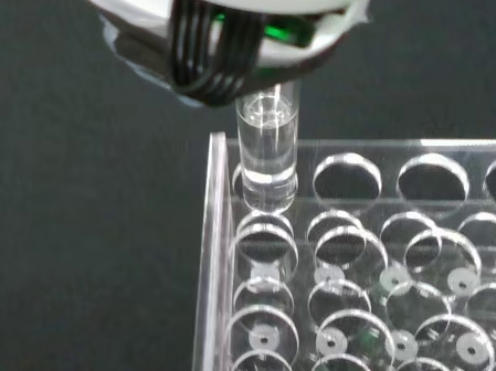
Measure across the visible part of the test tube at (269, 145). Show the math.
True span ≈ 1.6 cm
Edge pixels: (239, 145), (296, 145)
Span in pixels = 296 − 239 = 57 px
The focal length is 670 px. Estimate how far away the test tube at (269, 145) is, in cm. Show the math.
Distance from the camera = focal length × true span ÷ span in pixels = 670 × 1.6 ÷ 57 = 18.8 cm
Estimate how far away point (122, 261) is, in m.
0.279
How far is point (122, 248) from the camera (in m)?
0.282
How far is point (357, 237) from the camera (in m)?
0.268
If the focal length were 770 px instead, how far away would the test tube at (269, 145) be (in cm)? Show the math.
Distance from the camera = focal length × true span ÷ span in pixels = 770 × 1.6 ÷ 57 = 21.6 cm
